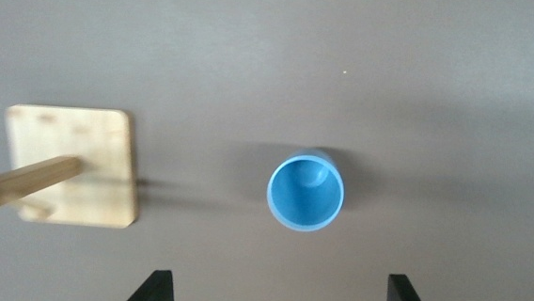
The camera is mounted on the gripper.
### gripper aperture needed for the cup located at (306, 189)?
The cup located at (306, 189): about 0.08 m.

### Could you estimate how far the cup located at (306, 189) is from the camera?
Approximately 0.47 m.

